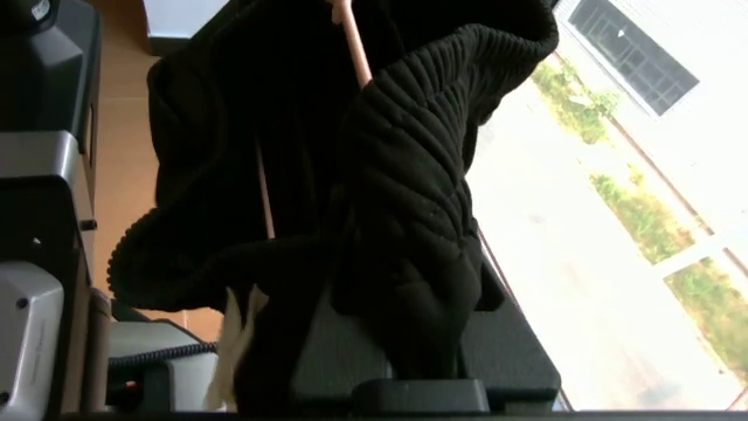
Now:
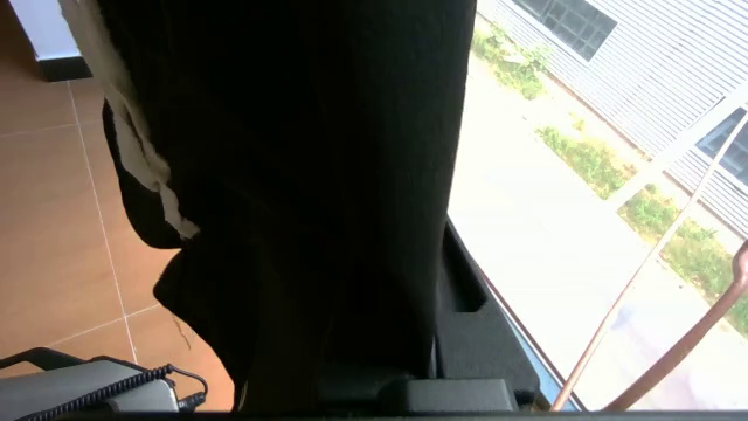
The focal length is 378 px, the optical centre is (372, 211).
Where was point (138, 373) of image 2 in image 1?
[195, 343]
